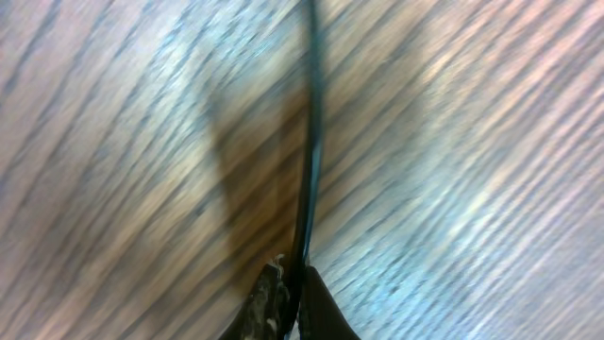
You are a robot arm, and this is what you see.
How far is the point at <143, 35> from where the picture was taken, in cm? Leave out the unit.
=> 8
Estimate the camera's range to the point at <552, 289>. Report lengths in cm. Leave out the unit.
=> 11
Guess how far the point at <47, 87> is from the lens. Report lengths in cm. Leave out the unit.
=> 8
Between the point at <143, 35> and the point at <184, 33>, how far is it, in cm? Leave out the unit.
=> 1
